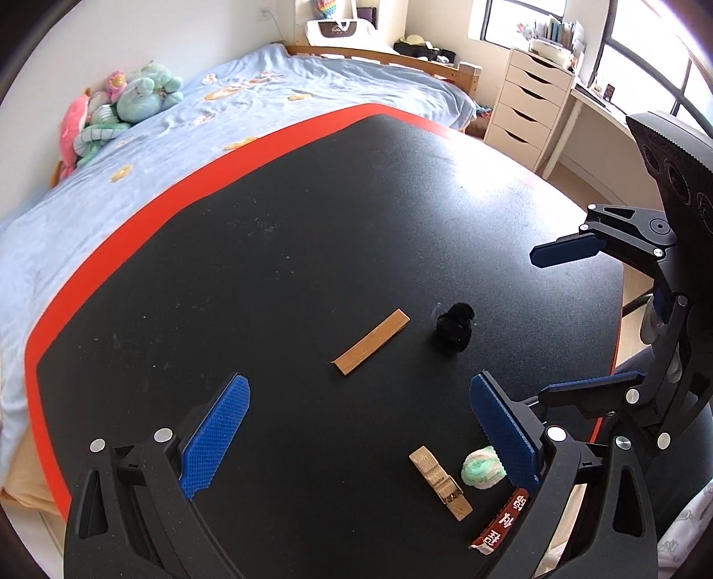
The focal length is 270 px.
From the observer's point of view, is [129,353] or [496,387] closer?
[496,387]

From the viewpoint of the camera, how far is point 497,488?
135 mm

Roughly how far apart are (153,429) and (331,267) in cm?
19.2

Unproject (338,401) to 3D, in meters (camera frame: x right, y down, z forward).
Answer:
(-0.014, 0.063, 0.166)

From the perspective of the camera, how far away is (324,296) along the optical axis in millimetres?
203

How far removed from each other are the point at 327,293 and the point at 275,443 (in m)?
0.114

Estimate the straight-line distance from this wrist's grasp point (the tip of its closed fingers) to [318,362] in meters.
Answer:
0.055

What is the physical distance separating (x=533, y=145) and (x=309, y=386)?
5.212 ft

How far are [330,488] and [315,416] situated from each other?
47 millimetres

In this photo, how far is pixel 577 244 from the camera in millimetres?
138

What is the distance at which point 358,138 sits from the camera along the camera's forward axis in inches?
13.09

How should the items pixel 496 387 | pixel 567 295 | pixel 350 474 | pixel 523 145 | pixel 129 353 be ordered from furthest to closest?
pixel 523 145 → pixel 567 295 → pixel 129 353 → pixel 350 474 → pixel 496 387

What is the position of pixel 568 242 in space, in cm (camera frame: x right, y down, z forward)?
(14.0, -3.9, 14.2)

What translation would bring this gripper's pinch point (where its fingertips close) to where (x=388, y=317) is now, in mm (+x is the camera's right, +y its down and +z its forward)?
(21, -23, 61)

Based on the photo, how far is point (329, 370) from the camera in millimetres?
176

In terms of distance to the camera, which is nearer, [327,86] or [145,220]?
[145,220]

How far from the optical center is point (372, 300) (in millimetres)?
204

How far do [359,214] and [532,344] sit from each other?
192 mm

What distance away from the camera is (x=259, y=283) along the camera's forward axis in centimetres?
20.7

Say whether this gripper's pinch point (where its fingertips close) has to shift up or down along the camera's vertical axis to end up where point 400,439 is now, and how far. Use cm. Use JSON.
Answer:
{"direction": "down", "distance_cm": 5.1}

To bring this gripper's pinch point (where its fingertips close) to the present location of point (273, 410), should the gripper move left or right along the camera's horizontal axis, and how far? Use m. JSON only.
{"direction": "left", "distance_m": 0.055}

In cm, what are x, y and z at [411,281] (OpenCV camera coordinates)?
(4.1, -1.6, 21.4)

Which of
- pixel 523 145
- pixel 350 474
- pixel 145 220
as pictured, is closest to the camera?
pixel 350 474

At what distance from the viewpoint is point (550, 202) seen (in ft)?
0.962

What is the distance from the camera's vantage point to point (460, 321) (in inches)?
6.79

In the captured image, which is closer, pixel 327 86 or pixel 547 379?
pixel 547 379

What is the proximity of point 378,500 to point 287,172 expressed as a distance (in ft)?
1.062
